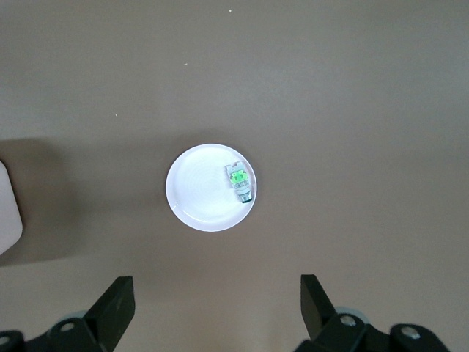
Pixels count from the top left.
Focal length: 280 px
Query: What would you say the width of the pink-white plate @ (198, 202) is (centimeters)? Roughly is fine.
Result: 18 centimeters
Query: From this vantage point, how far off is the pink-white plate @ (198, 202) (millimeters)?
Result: 593 millimeters
